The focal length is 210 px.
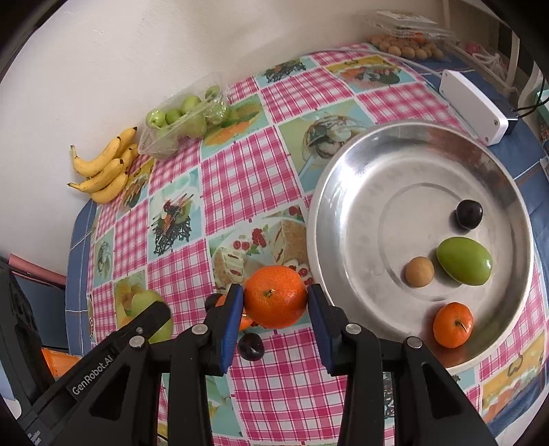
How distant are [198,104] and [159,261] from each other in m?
0.290

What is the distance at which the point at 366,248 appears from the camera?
0.561 ft

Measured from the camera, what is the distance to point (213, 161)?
0.910 ft

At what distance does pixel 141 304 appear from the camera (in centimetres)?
14.4

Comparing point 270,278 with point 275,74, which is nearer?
point 270,278

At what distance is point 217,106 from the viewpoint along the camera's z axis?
26.1 cm

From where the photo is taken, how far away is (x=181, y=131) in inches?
10.91

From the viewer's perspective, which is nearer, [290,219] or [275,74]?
[290,219]

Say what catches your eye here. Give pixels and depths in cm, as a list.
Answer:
- tablecloth (240, 164): 25.6 cm
- tray (346, 179): 17.9 cm

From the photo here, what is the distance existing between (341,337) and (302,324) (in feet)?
0.356

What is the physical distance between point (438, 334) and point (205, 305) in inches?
8.45

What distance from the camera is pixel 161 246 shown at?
0.270m

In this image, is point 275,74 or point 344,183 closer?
point 344,183

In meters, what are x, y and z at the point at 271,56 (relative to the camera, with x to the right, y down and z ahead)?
(-0.004, -0.349, 0.299)

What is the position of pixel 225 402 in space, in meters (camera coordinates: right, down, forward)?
(-0.051, 0.178, 0.169)

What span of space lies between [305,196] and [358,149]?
2.81 inches

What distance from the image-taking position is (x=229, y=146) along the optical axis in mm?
274

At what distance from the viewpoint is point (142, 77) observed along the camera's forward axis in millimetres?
267
